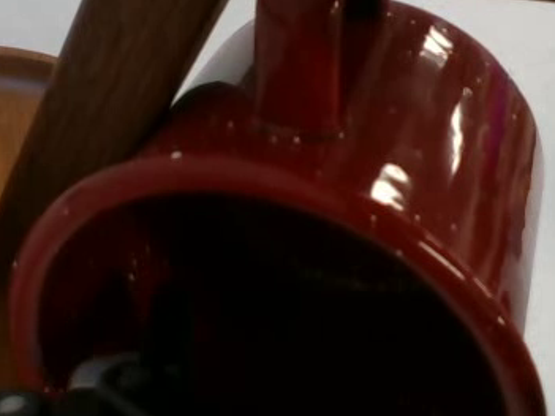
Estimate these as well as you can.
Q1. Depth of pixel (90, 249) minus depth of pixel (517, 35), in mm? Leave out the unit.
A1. -274

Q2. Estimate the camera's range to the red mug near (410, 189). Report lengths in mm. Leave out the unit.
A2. 159

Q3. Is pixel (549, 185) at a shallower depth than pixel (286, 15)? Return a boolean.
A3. False

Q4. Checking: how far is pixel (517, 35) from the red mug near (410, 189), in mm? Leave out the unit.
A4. 340

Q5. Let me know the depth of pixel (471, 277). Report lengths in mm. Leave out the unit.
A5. 151

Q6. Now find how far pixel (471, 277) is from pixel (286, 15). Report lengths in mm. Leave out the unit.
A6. 51

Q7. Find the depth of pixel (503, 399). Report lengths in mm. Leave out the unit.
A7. 159

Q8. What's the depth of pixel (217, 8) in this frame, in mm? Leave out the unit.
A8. 170

